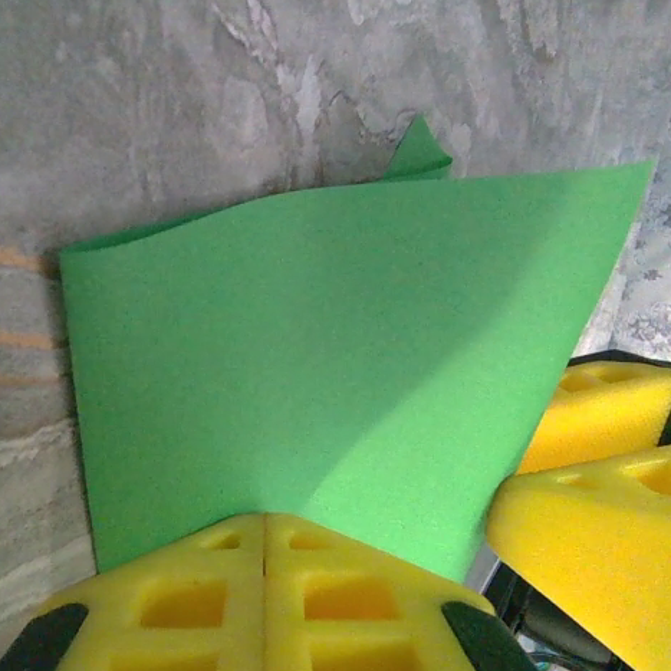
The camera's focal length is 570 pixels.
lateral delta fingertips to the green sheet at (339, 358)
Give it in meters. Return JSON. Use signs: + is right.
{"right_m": 0.013}
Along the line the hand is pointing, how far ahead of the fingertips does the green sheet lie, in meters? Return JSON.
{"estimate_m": 0.012}
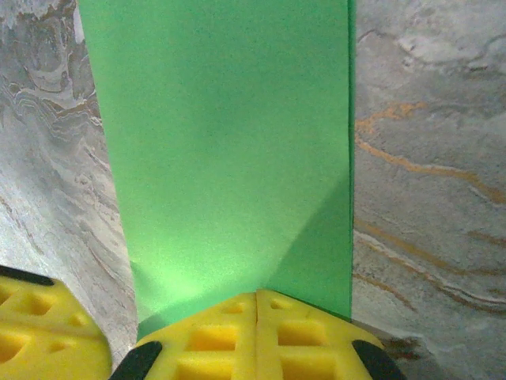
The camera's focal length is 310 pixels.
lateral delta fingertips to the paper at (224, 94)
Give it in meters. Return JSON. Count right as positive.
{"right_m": -0.009}
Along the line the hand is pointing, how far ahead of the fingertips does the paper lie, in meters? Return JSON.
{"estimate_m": 0.019}
